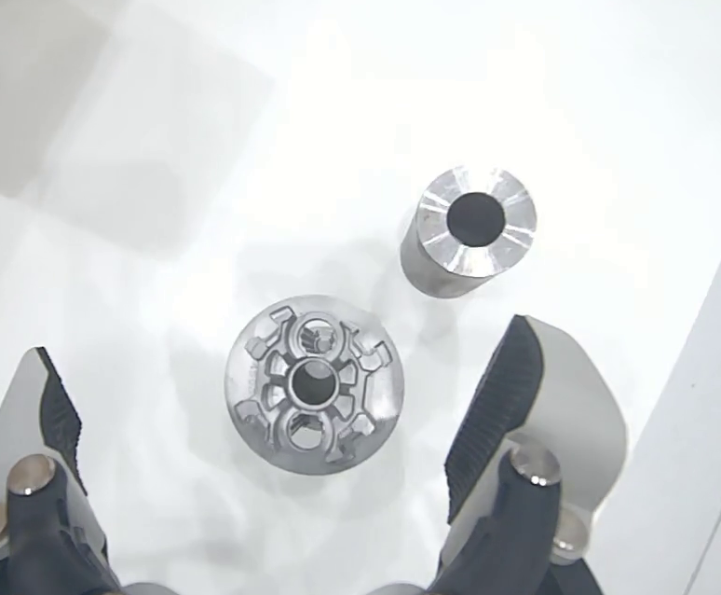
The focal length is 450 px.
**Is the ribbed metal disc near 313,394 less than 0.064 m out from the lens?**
No.

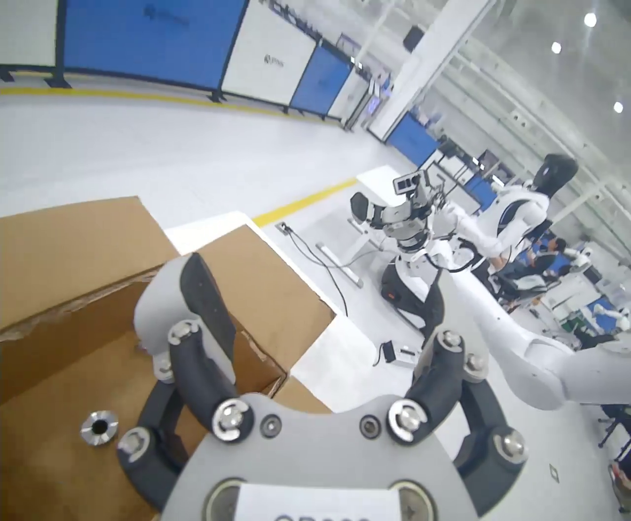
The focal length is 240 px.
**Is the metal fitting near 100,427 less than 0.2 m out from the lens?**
No.

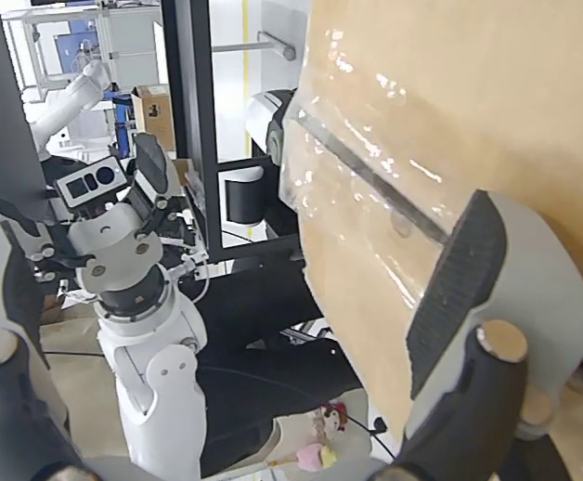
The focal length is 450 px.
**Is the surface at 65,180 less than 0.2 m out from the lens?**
No.

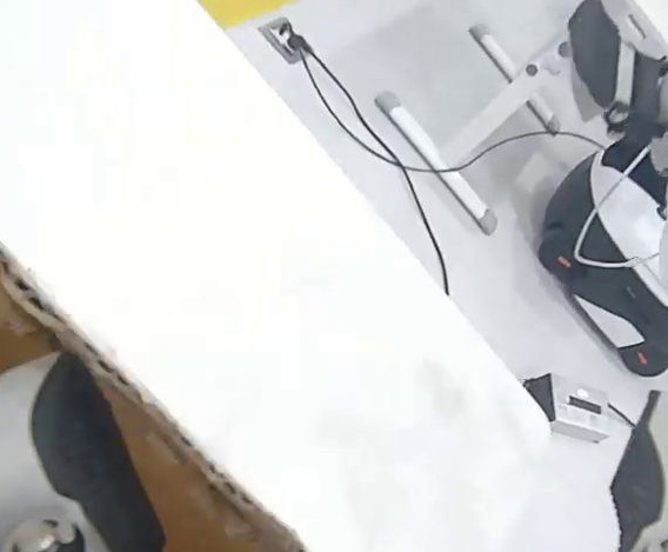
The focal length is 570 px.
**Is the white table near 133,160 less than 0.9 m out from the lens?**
Yes.

